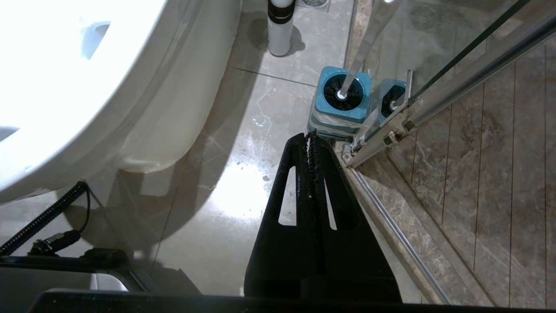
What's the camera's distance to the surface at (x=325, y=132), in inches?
About 23.1 in.
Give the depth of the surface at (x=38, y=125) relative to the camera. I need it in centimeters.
About 26.4 cm.
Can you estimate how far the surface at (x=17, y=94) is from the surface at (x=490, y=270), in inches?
About 35.6 in.
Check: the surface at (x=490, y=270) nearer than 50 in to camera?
Yes.
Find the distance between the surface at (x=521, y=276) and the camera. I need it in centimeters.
About 57.3 cm.
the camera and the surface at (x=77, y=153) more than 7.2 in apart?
Yes.
